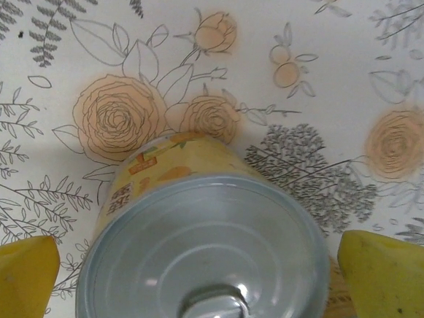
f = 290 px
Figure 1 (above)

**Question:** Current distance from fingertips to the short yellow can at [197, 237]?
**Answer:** roughly 1.9 centimetres

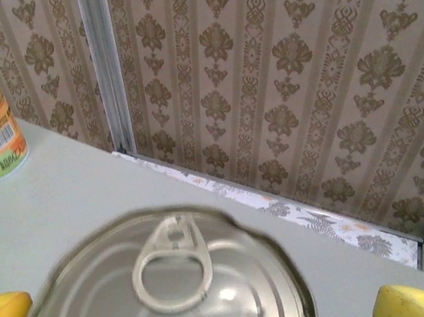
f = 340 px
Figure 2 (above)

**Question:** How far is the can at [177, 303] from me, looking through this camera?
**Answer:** roughly 8.6 centimetres

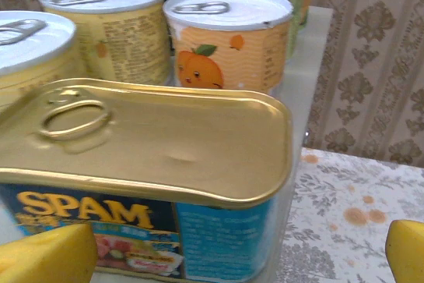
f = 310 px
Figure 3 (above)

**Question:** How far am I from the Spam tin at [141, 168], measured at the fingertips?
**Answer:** roughly 3.7 centimetres

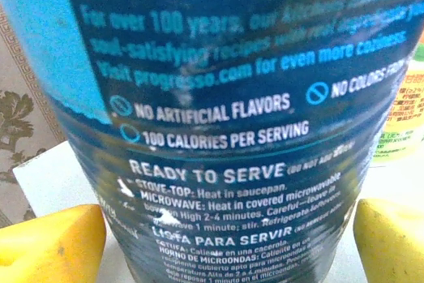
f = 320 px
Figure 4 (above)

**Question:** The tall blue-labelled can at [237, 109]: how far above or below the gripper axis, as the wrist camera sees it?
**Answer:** 5.1 centimetres up

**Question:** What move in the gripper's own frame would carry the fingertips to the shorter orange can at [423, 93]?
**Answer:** 7.4 centimetres right / 2.3 centimetres up / 4.0 centimetres forward

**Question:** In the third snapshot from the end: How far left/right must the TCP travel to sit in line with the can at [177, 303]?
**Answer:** 0.7 centimetres left

